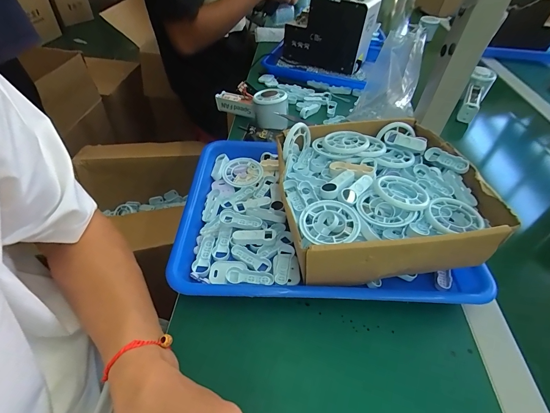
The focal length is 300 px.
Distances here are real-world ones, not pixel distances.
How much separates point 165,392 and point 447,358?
24.7 centimetres

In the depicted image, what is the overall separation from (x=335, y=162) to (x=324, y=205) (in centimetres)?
7.8

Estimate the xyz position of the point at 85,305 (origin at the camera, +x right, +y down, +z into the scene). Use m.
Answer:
(-0.170, 0.088, 0.266)

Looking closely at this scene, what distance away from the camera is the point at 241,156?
457 mm

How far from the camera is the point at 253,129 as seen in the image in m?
0.477

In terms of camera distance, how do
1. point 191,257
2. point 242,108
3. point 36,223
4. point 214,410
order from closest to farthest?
point 214,410, point 36,223, point 191,257, point 242,108

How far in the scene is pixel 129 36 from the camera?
1182 millimetres

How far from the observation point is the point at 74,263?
0.905 feet

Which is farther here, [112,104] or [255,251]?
[112,104]

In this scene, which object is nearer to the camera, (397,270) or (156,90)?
(397,270)

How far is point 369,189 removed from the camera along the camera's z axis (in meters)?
0.322

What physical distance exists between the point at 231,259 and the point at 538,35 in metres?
1.105

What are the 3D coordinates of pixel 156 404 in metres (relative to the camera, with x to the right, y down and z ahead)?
(-0.077, 0.128, 0.193)

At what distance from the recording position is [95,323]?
258mm

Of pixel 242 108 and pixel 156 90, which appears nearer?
pixel 242 108

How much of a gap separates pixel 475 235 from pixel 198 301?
0.262m

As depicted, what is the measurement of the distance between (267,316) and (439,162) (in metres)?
0.265

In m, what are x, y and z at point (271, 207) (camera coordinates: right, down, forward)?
(-0.005, 0.001, 0.384)

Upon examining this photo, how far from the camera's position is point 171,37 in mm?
732

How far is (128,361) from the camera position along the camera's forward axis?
21.6 cm

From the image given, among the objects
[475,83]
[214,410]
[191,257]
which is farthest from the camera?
[475,83]

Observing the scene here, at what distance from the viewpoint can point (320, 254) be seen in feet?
0.864

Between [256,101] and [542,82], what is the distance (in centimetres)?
81.9
